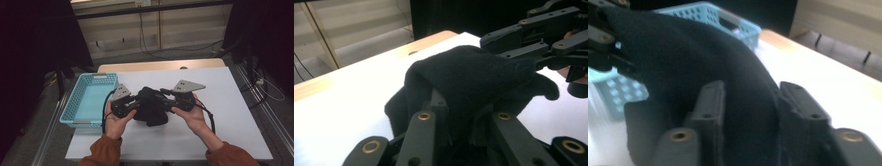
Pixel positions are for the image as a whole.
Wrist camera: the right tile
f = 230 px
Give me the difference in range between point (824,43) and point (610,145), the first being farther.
Point (824,43) is farther by 178.1 cm.
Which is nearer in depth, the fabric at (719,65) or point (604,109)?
The fabric at (719,65) is closer to the camera.
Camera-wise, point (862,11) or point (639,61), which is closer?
Point (639,61), it seems.
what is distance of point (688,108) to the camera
Around 11.5 cm.
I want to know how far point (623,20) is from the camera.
Somewhere near 13.1 cm.
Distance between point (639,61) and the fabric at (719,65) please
It comes to 3.9 cm.
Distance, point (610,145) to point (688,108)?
I get 24.5 cm.
